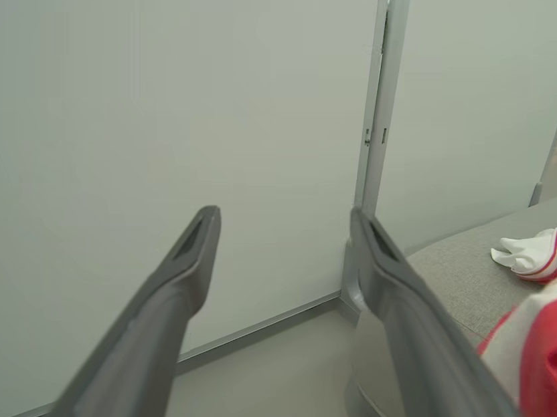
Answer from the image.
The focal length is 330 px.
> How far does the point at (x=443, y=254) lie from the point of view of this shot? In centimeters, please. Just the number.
52.8
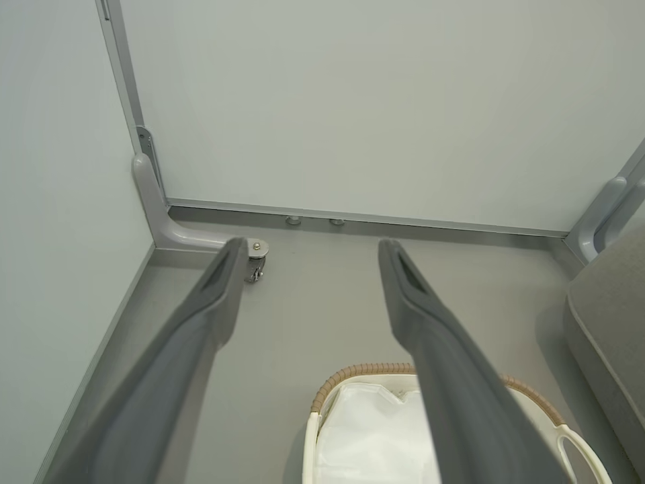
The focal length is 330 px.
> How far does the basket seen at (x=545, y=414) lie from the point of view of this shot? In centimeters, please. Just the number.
39.1
